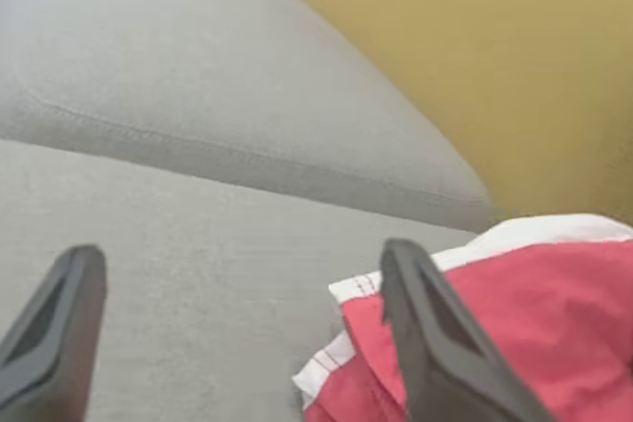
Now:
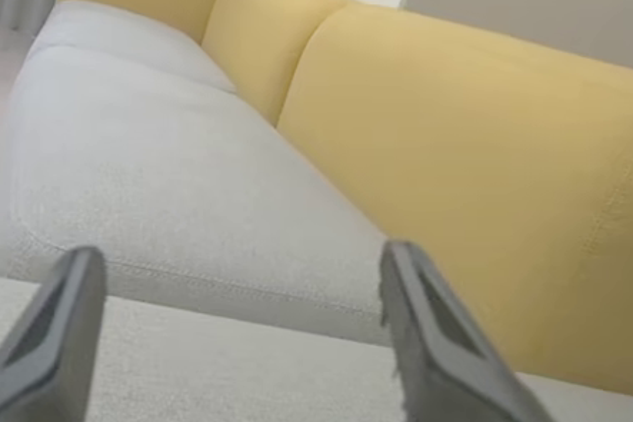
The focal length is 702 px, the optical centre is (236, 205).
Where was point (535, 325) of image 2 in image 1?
[579, 203]
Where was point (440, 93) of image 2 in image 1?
out of view
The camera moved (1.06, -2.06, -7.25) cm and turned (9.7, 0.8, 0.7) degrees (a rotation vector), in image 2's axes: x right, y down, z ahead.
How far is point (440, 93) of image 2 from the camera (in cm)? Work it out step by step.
In image 1: out of view, so can't triangulate
Estimated depth ≈ 111.3 cm
